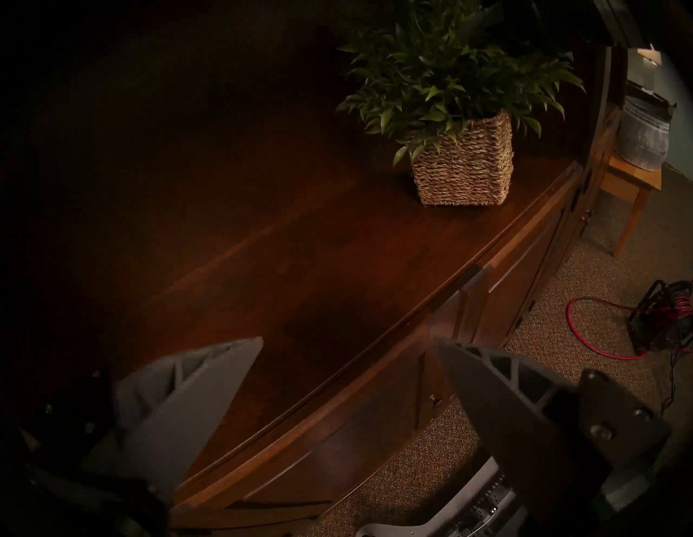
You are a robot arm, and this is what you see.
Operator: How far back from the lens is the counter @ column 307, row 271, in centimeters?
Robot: 35.4 centimeters
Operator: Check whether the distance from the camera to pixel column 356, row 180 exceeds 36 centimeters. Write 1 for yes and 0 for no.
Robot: 1
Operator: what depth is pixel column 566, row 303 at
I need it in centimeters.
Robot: 101.7 centimeters
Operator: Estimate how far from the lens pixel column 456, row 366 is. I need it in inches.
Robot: 3.7 inches
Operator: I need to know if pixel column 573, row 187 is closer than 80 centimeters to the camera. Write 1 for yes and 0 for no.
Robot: 1
